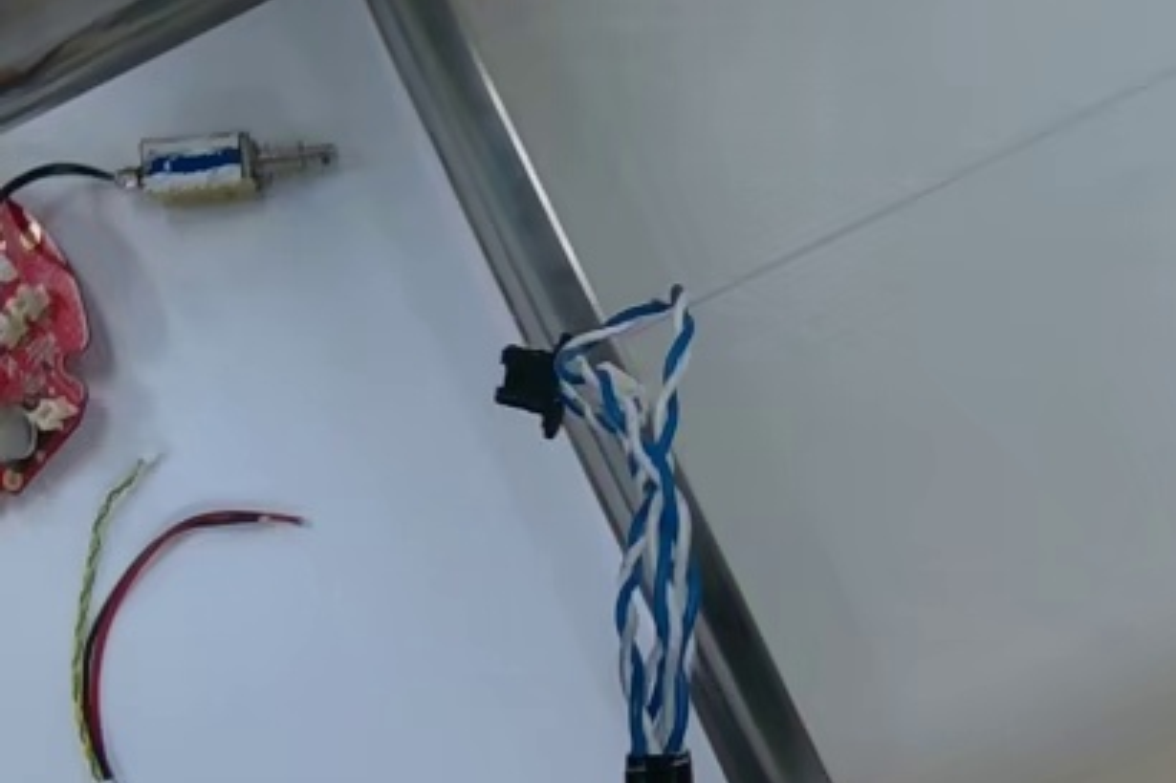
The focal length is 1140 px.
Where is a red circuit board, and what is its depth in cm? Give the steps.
Location: (41, 305)
Endpoints: (44, 230), (44, 466)
Apparent span = 466 - 230 = 236 px
Physical span: about 6.6 cm
Depth = focal length * physical span / apparent span = 1140 * 6.6 / 236 = 31.9 cm
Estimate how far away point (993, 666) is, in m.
0.328
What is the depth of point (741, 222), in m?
0.325
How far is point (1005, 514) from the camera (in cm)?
32.6
